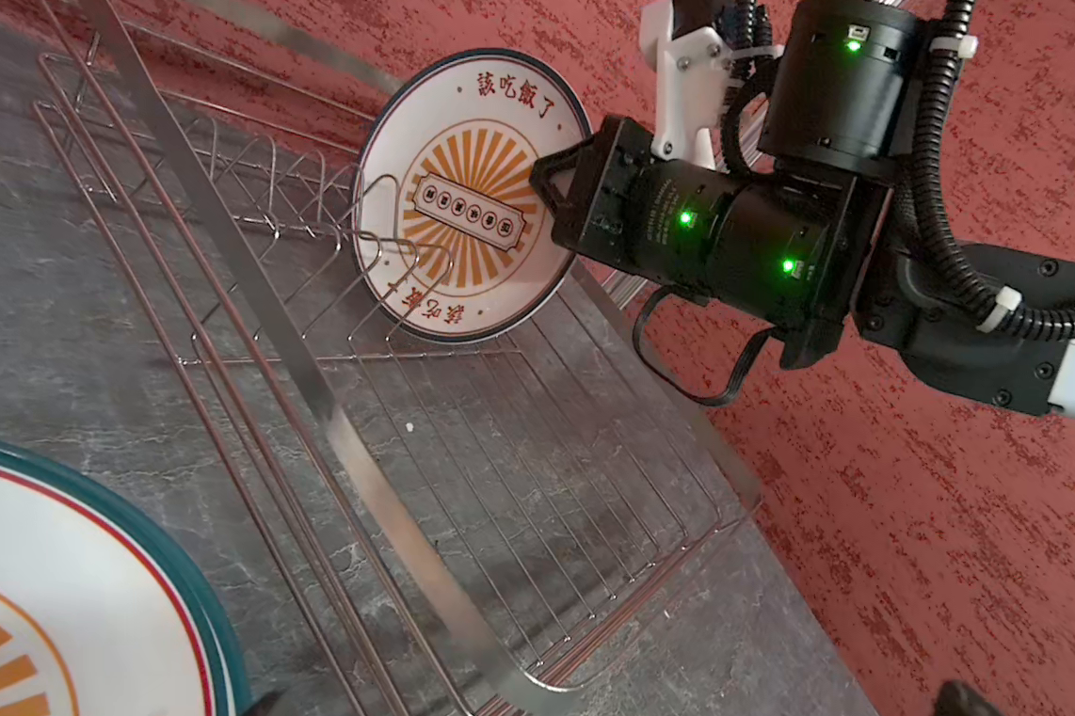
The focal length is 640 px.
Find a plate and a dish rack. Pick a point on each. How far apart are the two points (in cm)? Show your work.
Plate: at (462, 262), depth ≈ 42.1 cm
Dish rack: at (481, 494), depth ≈ 42.3 cm
Offset in the image plane ≈ 14.4 cm
Depth offset = 42.3 - 42.1 = 0.2 cm
Distance = sqrt(offset in the image plane^2 + depth offset^2) = sqrt(14.4^2 + 0.2^2) = 14.4 cm
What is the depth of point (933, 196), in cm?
25.4
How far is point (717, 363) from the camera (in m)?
0.88
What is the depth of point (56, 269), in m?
0.31
